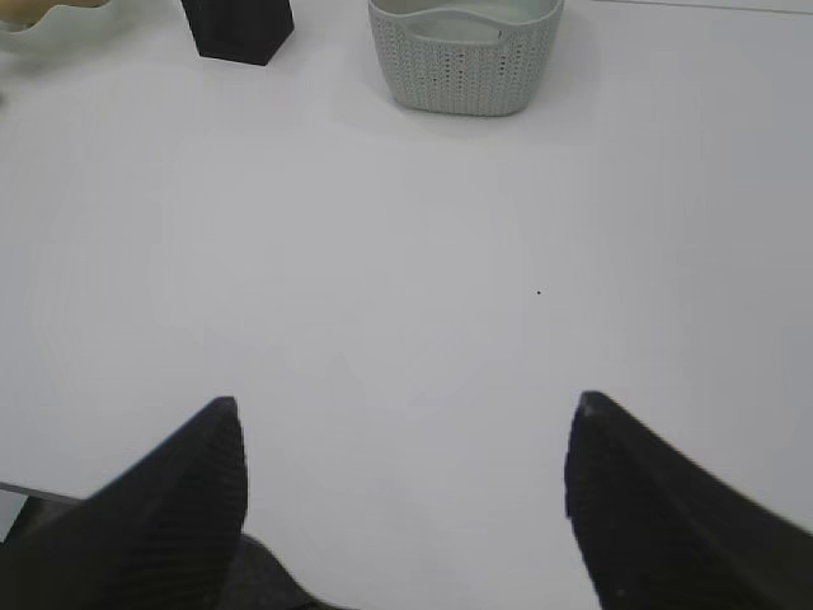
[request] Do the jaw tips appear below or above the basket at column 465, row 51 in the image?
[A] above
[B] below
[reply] B
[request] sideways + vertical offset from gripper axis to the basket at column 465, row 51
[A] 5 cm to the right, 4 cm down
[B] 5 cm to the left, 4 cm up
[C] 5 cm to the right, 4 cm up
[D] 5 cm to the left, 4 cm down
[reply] C
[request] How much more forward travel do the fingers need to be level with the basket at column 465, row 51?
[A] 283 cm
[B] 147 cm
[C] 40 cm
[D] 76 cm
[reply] C
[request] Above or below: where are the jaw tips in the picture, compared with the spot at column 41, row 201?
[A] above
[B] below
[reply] B
